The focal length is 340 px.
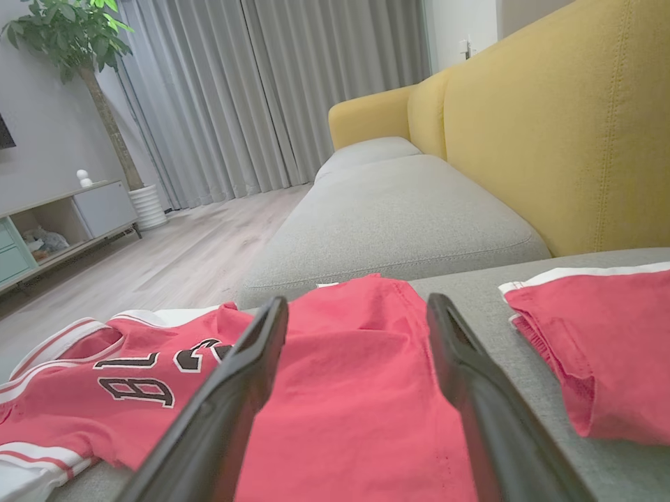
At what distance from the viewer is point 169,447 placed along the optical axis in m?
0.061

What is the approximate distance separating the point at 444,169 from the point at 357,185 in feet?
0.906

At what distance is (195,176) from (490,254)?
377.1 centimetres

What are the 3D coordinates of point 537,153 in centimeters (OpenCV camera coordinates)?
(36.1, -17.4, 60.6)

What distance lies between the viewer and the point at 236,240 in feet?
7.288

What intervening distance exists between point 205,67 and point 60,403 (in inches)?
149.32

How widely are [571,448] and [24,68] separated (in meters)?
3.648

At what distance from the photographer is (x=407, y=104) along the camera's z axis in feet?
8.314

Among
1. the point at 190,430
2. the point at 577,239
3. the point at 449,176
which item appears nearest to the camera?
the point at 190,430

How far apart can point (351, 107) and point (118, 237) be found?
7.606ft

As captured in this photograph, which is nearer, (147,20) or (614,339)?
(614,339)

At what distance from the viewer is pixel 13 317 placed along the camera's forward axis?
180.9cm

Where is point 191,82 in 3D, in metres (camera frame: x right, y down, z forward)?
(-1.379, -1.620, 3.496)

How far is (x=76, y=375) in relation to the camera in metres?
0.290

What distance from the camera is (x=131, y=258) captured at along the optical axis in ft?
7.887

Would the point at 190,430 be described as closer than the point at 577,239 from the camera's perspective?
Yes

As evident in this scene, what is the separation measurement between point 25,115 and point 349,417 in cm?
335.4

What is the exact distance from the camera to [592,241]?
0.500 meters

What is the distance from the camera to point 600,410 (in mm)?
150

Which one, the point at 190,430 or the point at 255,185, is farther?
the point at 255,185

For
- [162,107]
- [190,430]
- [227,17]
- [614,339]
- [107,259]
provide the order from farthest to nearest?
[162,107] > [227,17] > [107,259] > [614,339] > [190,430]

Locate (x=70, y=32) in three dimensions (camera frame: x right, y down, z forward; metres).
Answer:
(-1.964, -1.624, 2.680)

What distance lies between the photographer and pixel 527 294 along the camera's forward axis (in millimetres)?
257
